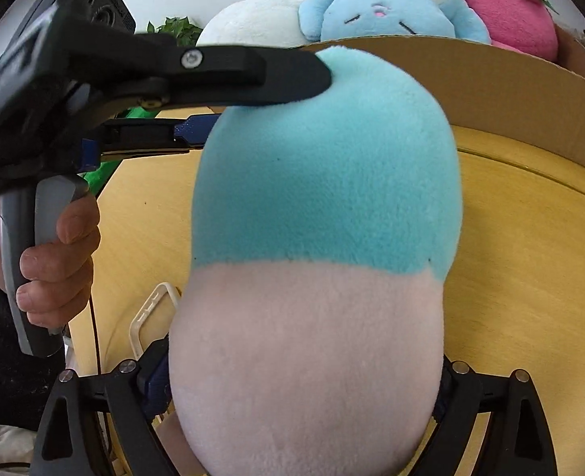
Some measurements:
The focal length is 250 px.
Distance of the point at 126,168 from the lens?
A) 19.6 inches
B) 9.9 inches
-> A) 19.6 inches
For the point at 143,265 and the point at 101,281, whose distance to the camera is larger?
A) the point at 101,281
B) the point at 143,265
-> A) the point at 101,281
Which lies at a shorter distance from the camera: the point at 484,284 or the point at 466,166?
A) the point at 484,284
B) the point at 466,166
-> A) the point at 484,284
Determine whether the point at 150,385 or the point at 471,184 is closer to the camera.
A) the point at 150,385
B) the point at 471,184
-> A) the point at 150,385
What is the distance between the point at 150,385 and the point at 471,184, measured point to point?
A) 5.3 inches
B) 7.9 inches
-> B) 7.9 inches
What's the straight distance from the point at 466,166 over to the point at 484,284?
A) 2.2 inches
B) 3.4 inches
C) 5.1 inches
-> B) 3.4 inches
